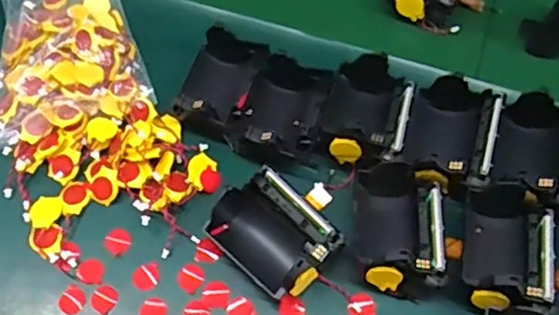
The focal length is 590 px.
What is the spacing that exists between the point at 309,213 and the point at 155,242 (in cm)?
10.0

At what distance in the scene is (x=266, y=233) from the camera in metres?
0.374

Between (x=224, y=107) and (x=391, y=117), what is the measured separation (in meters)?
0.114

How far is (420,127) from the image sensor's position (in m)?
0.392

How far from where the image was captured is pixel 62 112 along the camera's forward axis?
1.320 feet

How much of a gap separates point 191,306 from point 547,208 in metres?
0.223

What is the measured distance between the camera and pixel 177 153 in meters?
0.398

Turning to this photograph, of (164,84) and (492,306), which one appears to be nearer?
(492,306)

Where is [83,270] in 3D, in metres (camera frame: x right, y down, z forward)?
(-0.122, 0.070, 0.370)

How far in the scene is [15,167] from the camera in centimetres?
39.4

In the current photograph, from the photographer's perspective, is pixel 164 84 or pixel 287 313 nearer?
pixel 287 313

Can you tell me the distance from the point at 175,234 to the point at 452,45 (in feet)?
0.837

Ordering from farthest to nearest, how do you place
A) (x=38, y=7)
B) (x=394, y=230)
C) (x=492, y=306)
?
(x=38, y=7) → (x=394, y=230) → (x=492, y=306)

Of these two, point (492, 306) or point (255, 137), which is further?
point (255, 137)

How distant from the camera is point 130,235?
377 millimetres

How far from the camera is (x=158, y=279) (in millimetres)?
367

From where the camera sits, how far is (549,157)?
0.390 meters

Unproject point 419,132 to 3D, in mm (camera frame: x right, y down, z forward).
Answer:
(92, -16, 389)

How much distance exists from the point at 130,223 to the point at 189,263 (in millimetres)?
47

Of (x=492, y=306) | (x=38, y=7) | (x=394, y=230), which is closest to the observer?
(x=492, y=306)

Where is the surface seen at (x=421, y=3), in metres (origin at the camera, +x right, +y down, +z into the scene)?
(0.108, -0.117, 0.453)

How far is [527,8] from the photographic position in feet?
1.585

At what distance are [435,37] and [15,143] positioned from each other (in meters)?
0.318
